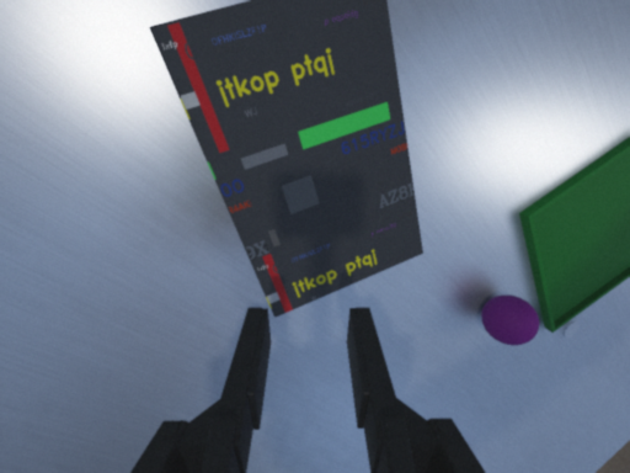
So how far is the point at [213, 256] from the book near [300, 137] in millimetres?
102
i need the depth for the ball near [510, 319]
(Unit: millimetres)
278
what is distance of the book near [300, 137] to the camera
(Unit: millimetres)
188
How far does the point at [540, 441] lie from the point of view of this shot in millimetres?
465
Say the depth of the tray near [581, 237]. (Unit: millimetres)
320
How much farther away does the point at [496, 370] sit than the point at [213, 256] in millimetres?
150
